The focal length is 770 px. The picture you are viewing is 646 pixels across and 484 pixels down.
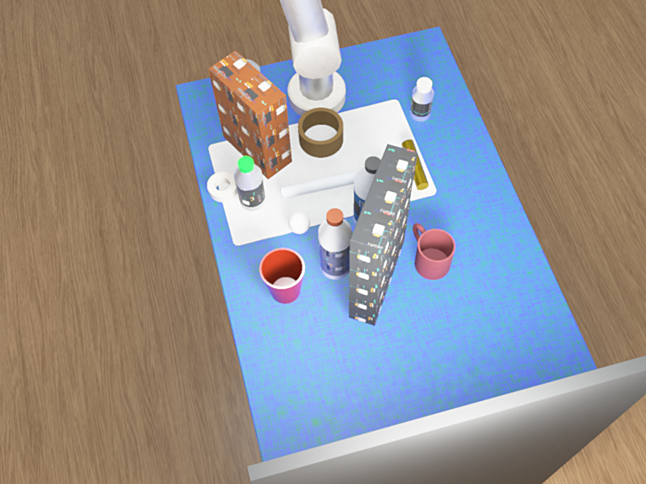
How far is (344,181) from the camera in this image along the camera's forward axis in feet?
5.087

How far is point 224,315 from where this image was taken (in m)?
2.153

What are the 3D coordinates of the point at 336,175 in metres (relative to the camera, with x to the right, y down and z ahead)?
(0.027, -0.134, 1.555)

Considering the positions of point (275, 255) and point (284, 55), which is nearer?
point (275, 255)

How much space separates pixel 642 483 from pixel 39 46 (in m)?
2.289

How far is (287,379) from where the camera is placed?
1.383m

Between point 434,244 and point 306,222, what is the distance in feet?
0.822

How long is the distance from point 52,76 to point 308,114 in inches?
52.87

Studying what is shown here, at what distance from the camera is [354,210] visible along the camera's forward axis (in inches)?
58.53

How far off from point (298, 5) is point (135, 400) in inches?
45.74

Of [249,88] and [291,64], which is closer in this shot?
[249,88]

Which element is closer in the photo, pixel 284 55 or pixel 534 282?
pixel 534 282

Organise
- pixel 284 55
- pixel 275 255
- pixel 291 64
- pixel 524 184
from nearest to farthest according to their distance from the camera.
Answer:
pixel 275 255, pixel 291 64, pixel 524 184, pixel 284 55

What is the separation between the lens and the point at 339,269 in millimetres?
1436

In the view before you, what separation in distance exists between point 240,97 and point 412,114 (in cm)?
41.2

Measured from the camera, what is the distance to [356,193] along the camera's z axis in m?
1.425

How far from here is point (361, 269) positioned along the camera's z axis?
48.82 inches

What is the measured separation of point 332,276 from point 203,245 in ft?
2.881

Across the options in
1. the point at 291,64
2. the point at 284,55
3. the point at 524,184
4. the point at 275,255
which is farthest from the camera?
the point at 284,55

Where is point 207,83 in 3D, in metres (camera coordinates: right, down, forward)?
(-0.256, -0.351, 1.708)

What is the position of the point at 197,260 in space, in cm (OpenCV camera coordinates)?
(-36.3, 5.5, 223.6)

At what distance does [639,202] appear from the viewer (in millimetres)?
2296

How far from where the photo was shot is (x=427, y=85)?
1.567m
